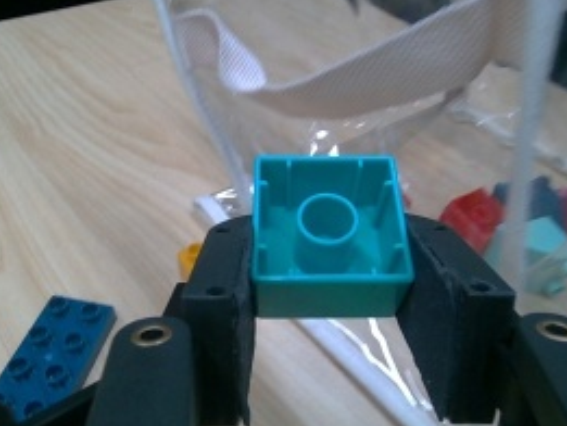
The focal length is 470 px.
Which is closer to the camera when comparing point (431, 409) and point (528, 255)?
point (431, 409)

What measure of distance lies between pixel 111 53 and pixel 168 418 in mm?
443

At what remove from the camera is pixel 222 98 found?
21.8 cm

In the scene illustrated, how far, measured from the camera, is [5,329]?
0.22 m

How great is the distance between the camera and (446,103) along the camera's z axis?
1.284ft

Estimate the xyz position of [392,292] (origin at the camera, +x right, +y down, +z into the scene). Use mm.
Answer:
(21, 16, 93)

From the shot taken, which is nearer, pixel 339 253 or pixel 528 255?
pixel 339 253

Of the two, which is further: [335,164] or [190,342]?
[335,164]

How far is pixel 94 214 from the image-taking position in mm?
283

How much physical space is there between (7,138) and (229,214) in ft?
0.58

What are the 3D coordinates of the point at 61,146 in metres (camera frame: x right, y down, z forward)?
(-0.154, -0.046, 0.329)

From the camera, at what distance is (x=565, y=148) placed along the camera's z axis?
0.36m

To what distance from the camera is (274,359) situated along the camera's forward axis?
0.22 meters

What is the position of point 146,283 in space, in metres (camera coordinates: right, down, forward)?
(-0.072, 0.037, 0.249)

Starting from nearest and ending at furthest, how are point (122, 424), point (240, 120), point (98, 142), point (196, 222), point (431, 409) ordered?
1. point (122, 424)
2. point (431, 409)
3. point (240, 120)
4. point (196, 222)
5. point (98, 142)

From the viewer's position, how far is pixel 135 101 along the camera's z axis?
37.7 centimetres

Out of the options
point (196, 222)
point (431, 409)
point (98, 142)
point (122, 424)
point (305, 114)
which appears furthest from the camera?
point (98, 142)

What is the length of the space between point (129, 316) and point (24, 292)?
0.06 m

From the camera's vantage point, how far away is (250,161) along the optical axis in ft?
0.79

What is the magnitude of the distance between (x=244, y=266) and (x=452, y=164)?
0.29 metres

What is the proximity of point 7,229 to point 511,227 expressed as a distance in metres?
0.26

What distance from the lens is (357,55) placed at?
0.15 m

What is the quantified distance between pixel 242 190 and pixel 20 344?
0.12 metres
